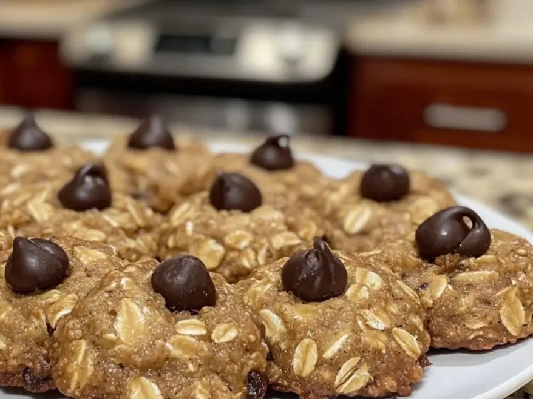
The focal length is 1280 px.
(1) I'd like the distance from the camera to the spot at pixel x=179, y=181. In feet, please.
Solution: Roughly 7ft.
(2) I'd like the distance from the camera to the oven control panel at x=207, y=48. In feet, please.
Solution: Roughly 11ft.
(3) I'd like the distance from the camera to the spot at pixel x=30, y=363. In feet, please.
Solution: Roughly 6ft.
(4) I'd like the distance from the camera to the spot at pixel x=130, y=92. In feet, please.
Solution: Roughly 11ft.
